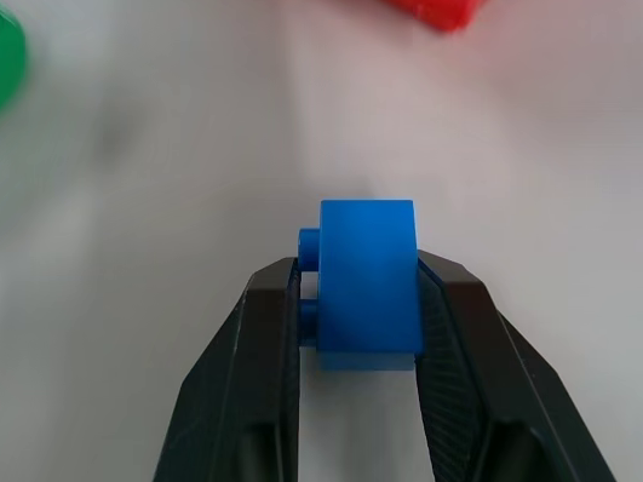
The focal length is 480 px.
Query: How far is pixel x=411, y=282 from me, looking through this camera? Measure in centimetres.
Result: Its depth is about 8.6 cm.
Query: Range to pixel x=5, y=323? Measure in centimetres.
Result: It's 11.2 cm away.
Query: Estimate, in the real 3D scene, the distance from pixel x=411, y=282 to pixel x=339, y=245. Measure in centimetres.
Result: approx 1.5 cm
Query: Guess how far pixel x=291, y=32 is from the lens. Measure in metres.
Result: The camera is 0.149 m from pixel x=291, y=32.
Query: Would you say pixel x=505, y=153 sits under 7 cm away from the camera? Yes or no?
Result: no
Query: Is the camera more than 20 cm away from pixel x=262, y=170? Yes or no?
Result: no
